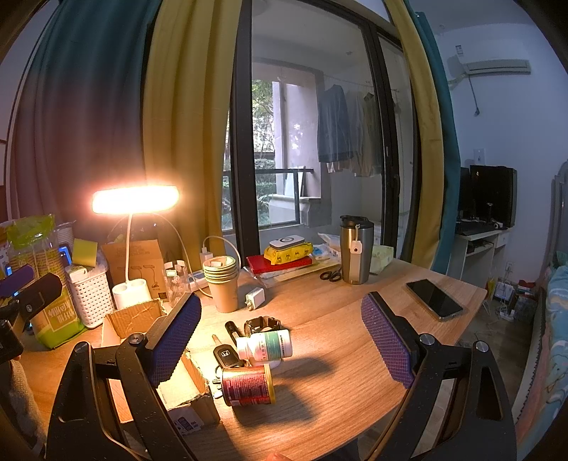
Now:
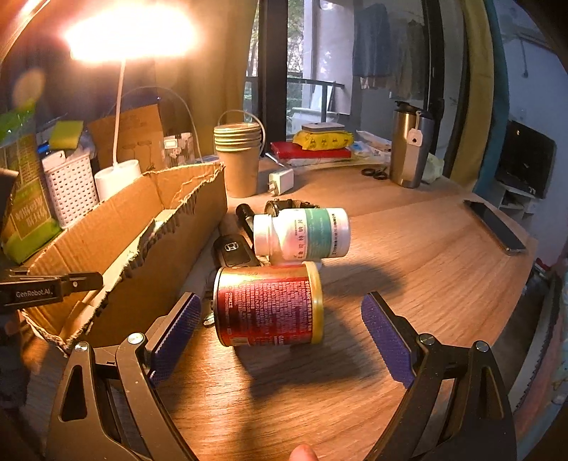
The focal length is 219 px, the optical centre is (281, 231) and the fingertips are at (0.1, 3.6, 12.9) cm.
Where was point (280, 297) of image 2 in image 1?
[252, 381]
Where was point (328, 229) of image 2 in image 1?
[277, 345]
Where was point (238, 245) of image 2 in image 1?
[229, 352]
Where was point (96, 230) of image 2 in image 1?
[117, 332]
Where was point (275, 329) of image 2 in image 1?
[251, 396]
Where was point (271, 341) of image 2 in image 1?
[250, 401]
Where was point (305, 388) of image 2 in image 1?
[272, 425]
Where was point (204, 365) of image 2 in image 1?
[218, 417]
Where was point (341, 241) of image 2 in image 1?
[286, 350]
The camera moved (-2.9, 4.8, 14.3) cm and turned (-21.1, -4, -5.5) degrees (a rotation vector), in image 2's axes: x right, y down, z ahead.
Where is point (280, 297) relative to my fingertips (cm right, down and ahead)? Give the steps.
Match in image 1: (252, 381)
Lens distortion: too large to triangulate
Estimated depth ~ 11.5 cm
Right of the camera = (x - centre x) * depth / focal length = (280 - 281) * 11.5 / 219 = -0.1 cm
Down from the camera = (y - centre y) * depth / focal length = (297 - 231) * 11.5 / 219 = 3.5 cm
From the fingertips = (right, down, depth) - fingertips = (-0.1, 3.5, 11.5) - (0.1, 3.6, 12.9) = (-0.2, -0.1, -1.4) cm
Would closing now pinch that exact spot? yes
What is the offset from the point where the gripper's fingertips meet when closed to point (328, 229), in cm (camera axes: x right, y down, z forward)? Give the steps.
Match in image 1: (277, 345)
Lens distortion: large, but it mostly cancels out here
Corrected for the turn = (277, 345) rotated by (21.1, 4, 5.5) degrees = (286, 256)
Parallax in x = 286 - 328 = -42 px
Pixels from centre = 286 - 281 = 5 px
Depth = (focal length * move right - pixels from centre * move ahead) / parallax = (219 * (-2.9) - 5 * 14.3) / (-42) = (-635.1 - 71.5) / (-42) = -706.6 / (-42) = 16.8 cm
Right of the camera = (x - centre x) * depth / focal length = (328 - 281) * 16.8 / 219 = 3.6 cm
Down from the camera = (y - centre y) * depth / focal length = (229 - 231) * 16.8 / 219 = -0.2 cm
From the fingertips = (right, down, depth) - fingertips = (3.6, -0.2, 16.8) - (0.1, 3.6, 12.9) = (3.5, -3.8, 3.9) cm
Would closing now pinch that exact spot? no
